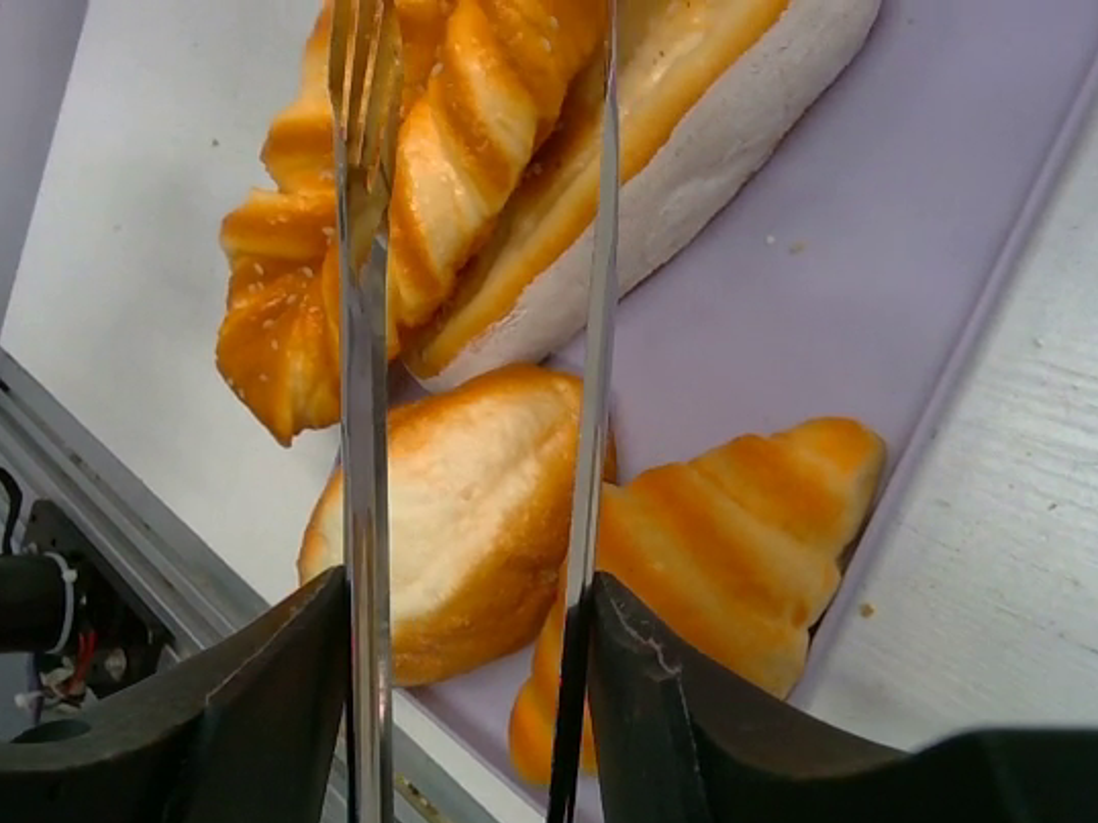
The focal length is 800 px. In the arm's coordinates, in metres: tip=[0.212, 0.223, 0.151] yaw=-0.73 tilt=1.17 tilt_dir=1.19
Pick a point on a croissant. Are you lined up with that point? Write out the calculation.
Croissant: pixel (727, 540)
Going straight down, the gripper lands at: (682, 605)
Gap right in the image ≈ 0.011 m
Gap up in the image ≈ 0.018 m
Image right, in the arm's axes = (cos(yaw), sin(yaw)) = (cos(-0.73), sin(-0.73)) = (0.745, -0.667)
Image up, in the arm's axes = (-sin(yaw), cos(yaw)) = (0.667, 0.745)
Move = gap right × image right + gap up × image up = 0.011 × (0.745, -0.667) + 0.018 × (0.667, 0.745) = (0.020, 0.006) m
Goal = tip + move = (0.212, 0.223) + (0.020, 0.006) = (0.232, 0.229) m
Distance to move = √(0.020² + 0.006²) = 0.021 m
Lined up (within 0.02 m)? 0.021 ≥ 0.02, so no
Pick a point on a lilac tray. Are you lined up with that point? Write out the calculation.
Lilac tray: pixel (839, 291)
Going straight down, the gripper lands at: (682, 605)
Gap right in the image ≈ 0.034 m
Gap up in the image ≈ 0.095 m
Image right, in the arm's axes = (cos(yaw), sin(yaw)) = (cos(-0.73), sin(-0.73)) = (0.745, -0.667)
Image up, in the arm's axes = (-sin(yaw), cos(yaw)) = (0.667, 0.745)
Move = gap right × image right + gap up × image up = 0.034 × (0.745, -0.667) + 0.095 × (0.667, 0.745) = (0.089, 0.048) m
Goal = tip + move = (0.212, 0.223) + (0.089, 0.048) = (0.301, 0.271) m
Distance to move = √(0.089² + 0.048²) = 0.101 m
Lined up (within 0.02 m)? 0.101 ≥ 0.02, so no
